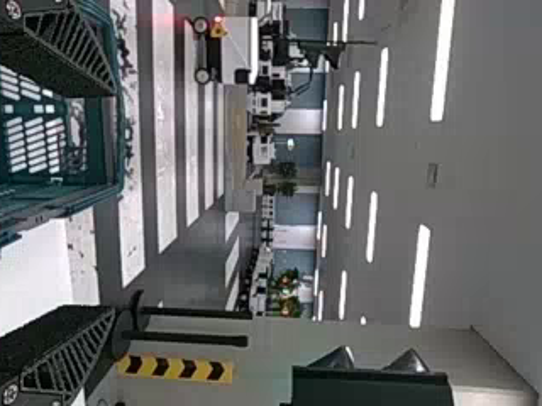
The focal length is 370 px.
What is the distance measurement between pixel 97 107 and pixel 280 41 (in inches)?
340.79

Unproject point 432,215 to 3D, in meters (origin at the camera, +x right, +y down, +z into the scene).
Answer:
(1.711, 0.135, 3.984)

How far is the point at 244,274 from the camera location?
10.408m

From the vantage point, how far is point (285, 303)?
1056.6 centimetres

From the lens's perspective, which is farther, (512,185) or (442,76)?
(442,76)

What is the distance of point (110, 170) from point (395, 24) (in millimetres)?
6187

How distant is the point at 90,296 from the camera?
6.797 feet

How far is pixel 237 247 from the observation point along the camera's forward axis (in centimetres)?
877.3

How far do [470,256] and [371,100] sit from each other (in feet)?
14.534

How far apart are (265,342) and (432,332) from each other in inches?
54.24

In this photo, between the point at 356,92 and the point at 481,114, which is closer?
the point at 481,114

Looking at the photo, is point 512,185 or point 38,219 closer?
point 38,219

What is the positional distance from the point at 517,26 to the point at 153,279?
339.9 cm

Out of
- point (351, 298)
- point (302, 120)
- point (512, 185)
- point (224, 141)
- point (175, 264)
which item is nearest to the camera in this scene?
point (512, 185)

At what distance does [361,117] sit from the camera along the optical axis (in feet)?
25.539

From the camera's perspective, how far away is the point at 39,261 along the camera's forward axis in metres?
0.523

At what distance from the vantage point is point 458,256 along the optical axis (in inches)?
133.64

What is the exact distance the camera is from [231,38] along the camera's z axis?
4064 mm

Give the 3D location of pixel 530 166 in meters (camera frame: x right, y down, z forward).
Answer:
(1.697, -0.239, 2.472)

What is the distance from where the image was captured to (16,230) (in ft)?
0.888

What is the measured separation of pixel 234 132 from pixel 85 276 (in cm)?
533.4

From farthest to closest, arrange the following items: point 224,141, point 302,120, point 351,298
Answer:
point 302,120
point 351,298
point 224,141

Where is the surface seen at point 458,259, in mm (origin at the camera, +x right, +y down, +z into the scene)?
(1684, 513, 3392)
